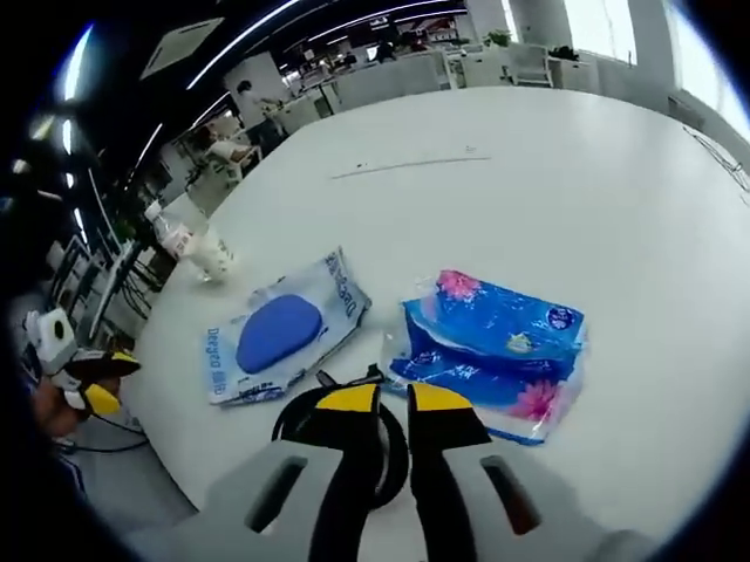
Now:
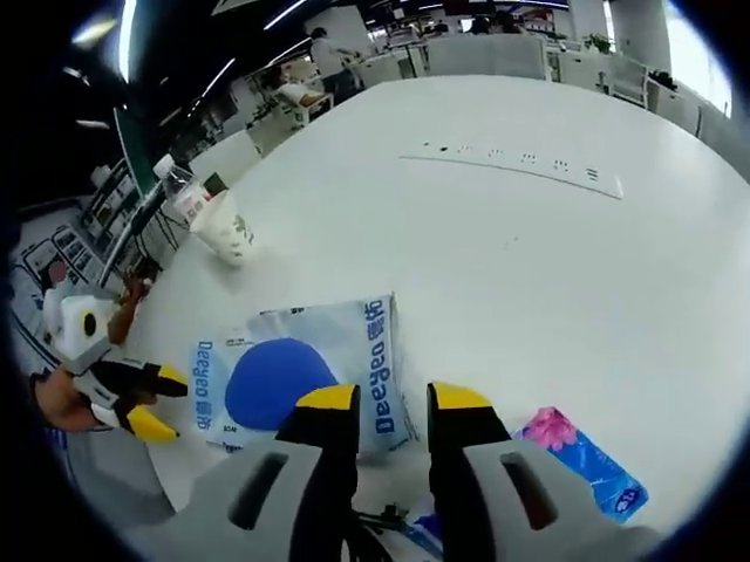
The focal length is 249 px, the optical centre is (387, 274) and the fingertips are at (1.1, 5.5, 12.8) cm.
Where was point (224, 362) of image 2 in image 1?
[229, 339]
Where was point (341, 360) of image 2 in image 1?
[319, 296]
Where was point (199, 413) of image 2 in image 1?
[215, 382]
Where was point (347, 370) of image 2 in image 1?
[325, 302]
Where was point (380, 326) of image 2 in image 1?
[336, 264]
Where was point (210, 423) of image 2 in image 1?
[225, 386]
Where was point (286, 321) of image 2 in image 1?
[274, 289]
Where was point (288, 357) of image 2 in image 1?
[282, 307]
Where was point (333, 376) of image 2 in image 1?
[317, 309]
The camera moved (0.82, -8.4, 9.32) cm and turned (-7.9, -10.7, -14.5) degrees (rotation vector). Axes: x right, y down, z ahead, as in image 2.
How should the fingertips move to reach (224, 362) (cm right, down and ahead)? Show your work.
Match in image 1: (229, 339)
Lens distortion: too large to triangulate
Estimated depth ≈ 18.0 cm
Right of the camera ≈ -14.9 cm
Down from the camera ≈ 8.1 cm
Offset = (right, down, depth) - fingertips = (-14.9, 8.1, 18.0) - (1.1, 5.5, 12.8) = (-16.0, 2.6, 5.2) cm
If I closed now, would that point be between the fingertips? no
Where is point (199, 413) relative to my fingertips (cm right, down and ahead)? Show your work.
Match in image 1: (215, 382)
Lens distortion: too large to triangulate
Estimated depth ≈ 14.7 cm
Right of the camera ≈ -16.9 cm
Down from the camera ≈ 12.6 cm
Offset = (right, down, depth) - fingertips = (-16.9, 12.6, 14.7) - (1.1, 5.5, 12.8) = (-18.0, 7.1, 1.9) cm
If I closed now, would that point be between the fingertips? no
